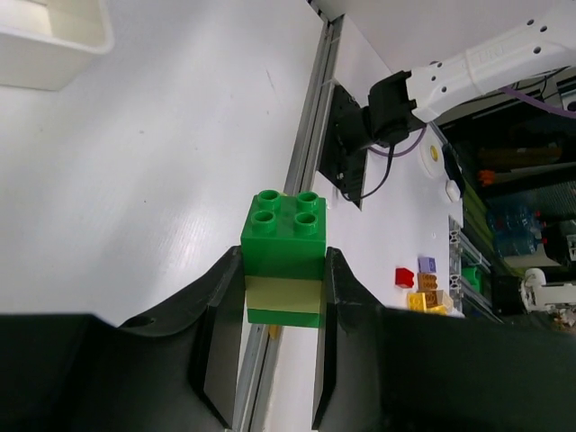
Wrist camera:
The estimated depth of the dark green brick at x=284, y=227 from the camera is 5.4 inches.
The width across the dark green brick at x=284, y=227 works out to 1.2 inches.
